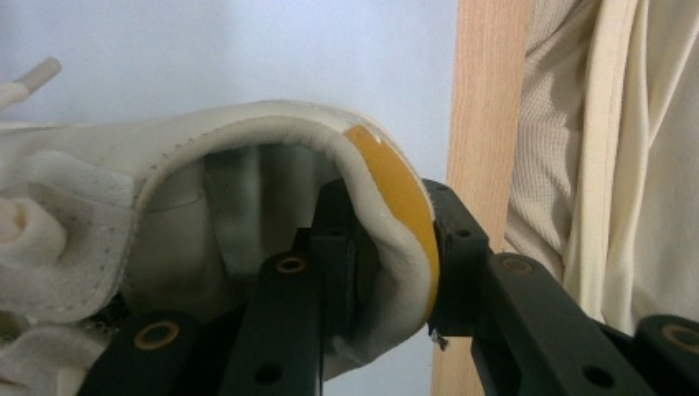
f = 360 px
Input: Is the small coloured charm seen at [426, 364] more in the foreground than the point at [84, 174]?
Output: Not visible
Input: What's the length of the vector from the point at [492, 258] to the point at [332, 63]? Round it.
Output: Roughly 3 inches
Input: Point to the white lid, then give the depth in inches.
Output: Not in view
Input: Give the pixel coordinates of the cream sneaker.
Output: [205, 215]
